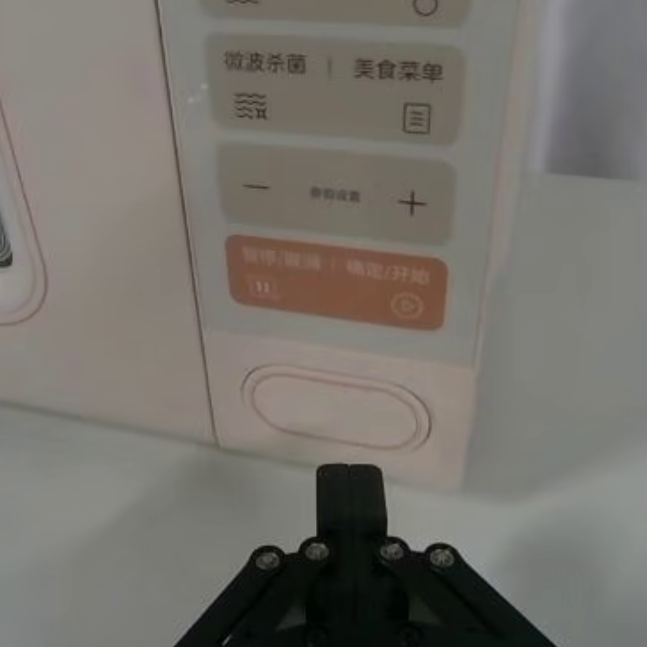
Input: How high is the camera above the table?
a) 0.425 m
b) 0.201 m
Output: b
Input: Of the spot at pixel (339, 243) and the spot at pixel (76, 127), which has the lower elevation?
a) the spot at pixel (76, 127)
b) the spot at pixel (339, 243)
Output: b
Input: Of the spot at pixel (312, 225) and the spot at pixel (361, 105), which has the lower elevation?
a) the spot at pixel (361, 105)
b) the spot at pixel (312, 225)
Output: b
